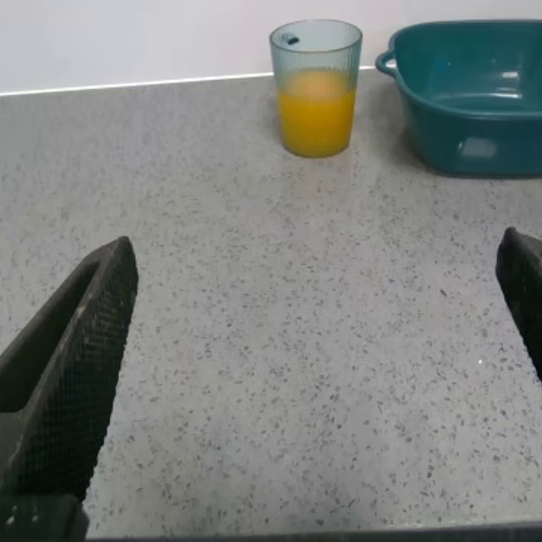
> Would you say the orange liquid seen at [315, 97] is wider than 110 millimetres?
No
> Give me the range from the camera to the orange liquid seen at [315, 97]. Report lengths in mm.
439 millimetres
